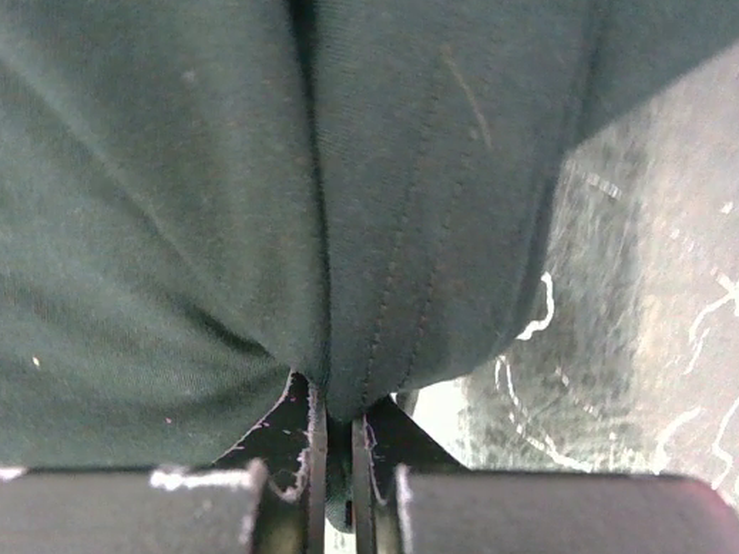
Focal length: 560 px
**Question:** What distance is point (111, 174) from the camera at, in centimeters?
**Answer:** Around 13.3 centimeters.

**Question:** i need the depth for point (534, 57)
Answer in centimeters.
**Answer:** Point (534, 57) sits about 12.9 centimeters away.

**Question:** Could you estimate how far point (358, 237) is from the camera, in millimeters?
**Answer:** I'd estimate 129 millimeters.

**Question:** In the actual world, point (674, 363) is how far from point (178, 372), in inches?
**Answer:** Close to 5.2 inches.

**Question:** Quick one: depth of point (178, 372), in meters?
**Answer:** Somewhere near 0.147 meters.

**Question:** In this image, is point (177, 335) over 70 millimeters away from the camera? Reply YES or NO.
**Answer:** YES.

